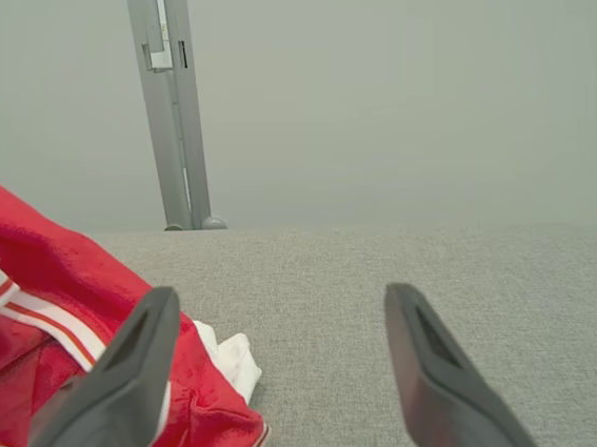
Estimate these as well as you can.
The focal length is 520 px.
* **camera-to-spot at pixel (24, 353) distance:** 22 cm
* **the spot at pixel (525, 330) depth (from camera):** 33 cm
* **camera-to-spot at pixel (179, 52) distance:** 72 cm
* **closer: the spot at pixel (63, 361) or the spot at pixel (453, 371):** the spot at pixel (453, 371)
